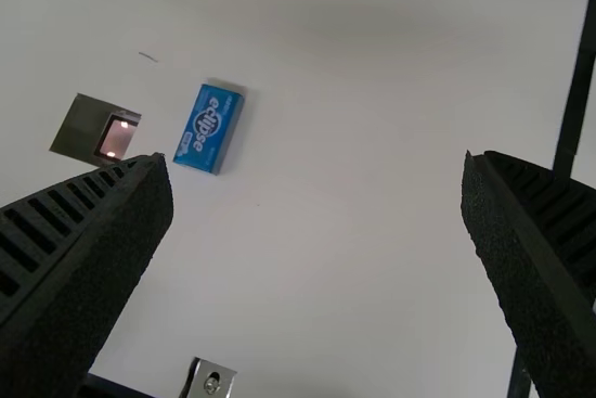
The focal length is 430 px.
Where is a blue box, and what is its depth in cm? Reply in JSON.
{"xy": [215, 113], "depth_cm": 38.8}
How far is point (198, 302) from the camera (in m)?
0.371
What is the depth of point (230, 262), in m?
0.379
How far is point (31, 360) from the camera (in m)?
0.061
